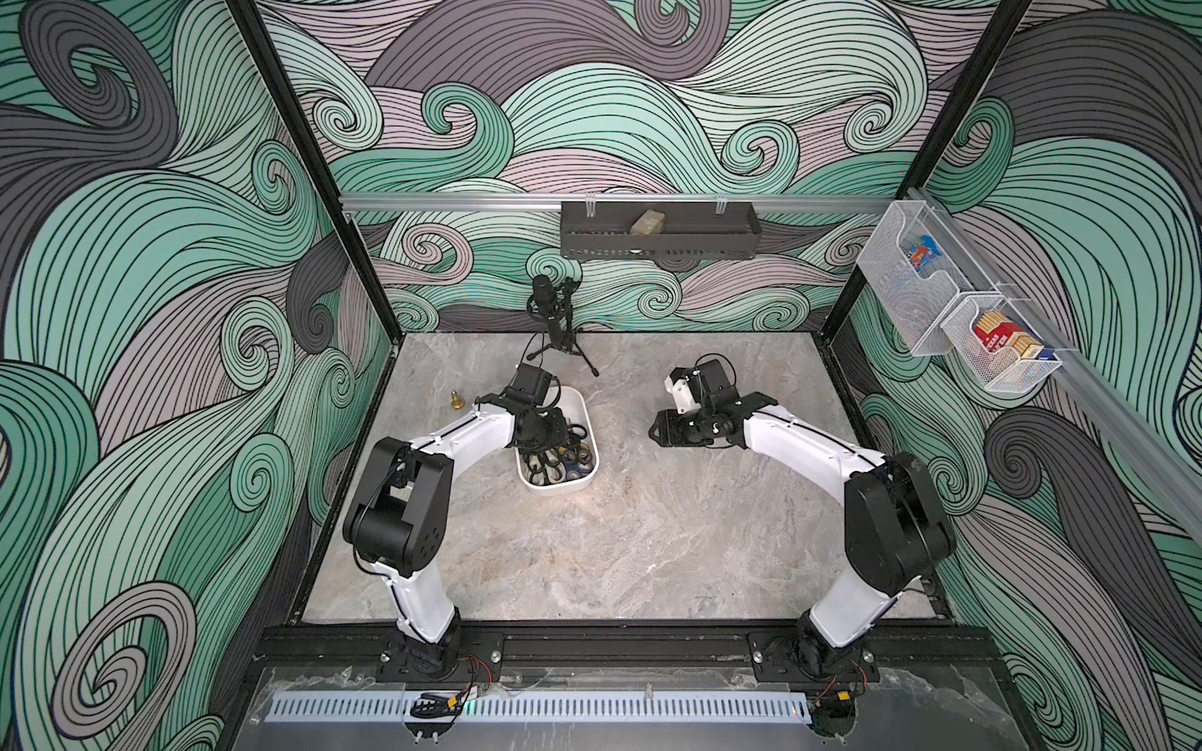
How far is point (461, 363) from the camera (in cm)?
118.0
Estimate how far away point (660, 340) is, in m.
1.229
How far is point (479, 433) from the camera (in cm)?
60.2
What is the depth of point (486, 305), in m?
1.230
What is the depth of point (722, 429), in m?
0.672
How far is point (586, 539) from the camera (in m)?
0.882
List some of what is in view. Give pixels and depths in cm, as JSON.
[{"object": "black front base rail", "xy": [627, 649], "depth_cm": 77.2}, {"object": "blue red packet", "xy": [926, 249], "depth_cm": 85.0}, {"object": "black microphone on tripod", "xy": [551, 299], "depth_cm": 98.2}, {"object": "red yellow boxes", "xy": [995, 330], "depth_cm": 67.6}]
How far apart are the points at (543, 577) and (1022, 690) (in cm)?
78.6
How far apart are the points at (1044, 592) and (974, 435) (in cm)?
25.2
